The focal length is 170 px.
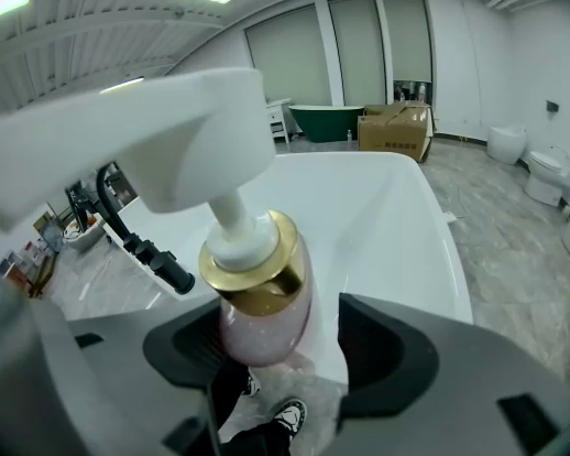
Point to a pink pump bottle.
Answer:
(256, 305)

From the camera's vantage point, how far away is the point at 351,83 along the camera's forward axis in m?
2.24

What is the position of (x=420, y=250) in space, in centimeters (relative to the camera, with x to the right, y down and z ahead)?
(30.8, 5.7, 31.7)

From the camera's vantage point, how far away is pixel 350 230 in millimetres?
802

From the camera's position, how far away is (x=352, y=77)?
7.106 feet

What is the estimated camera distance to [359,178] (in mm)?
667

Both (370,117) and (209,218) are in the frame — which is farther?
(370,117)

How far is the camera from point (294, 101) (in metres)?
2.84

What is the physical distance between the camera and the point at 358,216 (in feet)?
2.46

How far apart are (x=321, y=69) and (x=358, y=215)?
320.3 cm

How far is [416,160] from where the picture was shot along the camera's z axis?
1.48 m

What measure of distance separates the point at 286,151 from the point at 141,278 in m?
2.58

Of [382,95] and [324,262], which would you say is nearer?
[324,262]

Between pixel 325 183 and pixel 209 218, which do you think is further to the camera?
pixel 209 218

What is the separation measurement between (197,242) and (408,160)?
4.223ft

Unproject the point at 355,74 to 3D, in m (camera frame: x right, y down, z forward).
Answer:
(1.278, -2.689, 2.100)

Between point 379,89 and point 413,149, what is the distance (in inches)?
69.21

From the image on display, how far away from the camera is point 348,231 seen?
809mm
